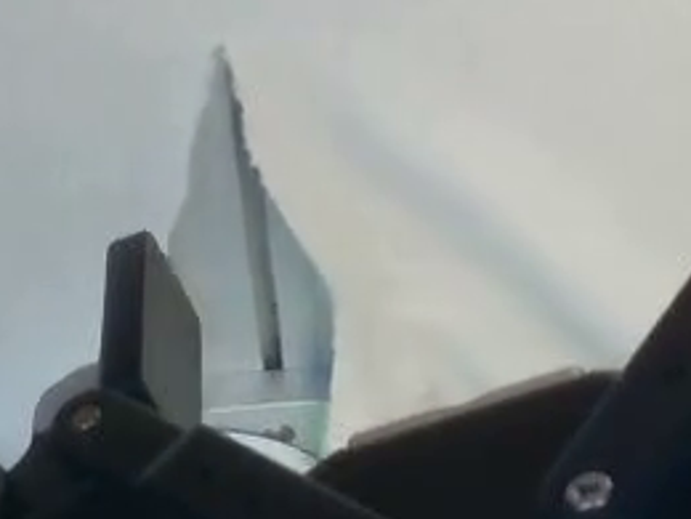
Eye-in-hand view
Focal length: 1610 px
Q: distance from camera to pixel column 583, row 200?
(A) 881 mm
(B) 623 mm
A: (B)
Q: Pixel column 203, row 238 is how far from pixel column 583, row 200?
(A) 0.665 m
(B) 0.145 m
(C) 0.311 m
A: (B)
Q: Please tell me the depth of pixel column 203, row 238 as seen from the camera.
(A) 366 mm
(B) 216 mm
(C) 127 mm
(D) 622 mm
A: (D)
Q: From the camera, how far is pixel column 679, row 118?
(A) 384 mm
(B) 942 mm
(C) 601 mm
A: (C)
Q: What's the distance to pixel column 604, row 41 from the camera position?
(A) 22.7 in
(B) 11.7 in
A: (A)
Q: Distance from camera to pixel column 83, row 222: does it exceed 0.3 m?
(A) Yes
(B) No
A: (A)
